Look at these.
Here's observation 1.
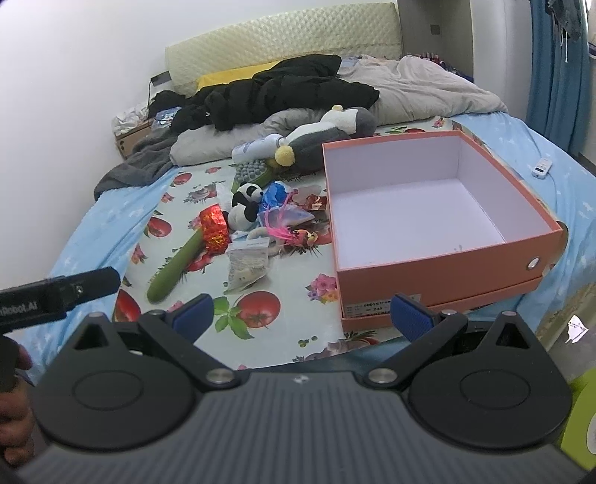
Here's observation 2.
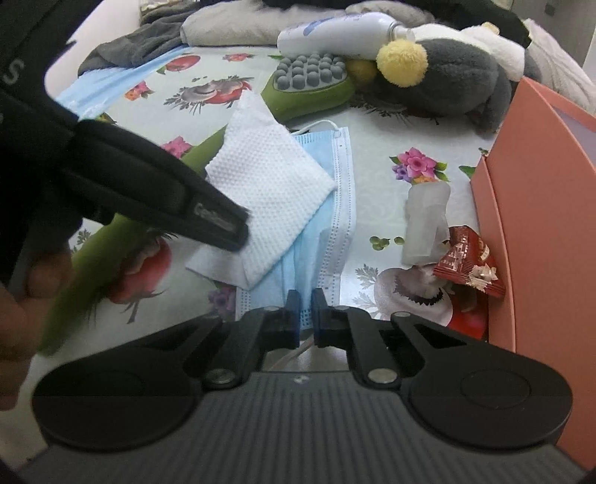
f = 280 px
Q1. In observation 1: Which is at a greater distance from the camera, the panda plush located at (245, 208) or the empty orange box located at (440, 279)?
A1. The panda plush, I'd say.

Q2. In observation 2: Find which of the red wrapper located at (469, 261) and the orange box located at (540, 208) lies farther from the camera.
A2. I'd go with the red wrapper.

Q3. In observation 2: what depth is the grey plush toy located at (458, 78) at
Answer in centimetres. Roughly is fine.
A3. Roughly 21 cm from the viewpoint.

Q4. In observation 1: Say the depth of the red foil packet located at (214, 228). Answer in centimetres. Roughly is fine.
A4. Maybe 53 cm.

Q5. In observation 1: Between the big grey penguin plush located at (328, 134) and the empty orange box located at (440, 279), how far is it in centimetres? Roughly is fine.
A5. Around 47 cm, point to point.

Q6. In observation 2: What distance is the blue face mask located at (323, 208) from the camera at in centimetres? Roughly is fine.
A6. It's roughly 19 cm from the lens.

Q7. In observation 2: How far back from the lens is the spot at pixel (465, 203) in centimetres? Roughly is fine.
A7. Looks like 22 cm.

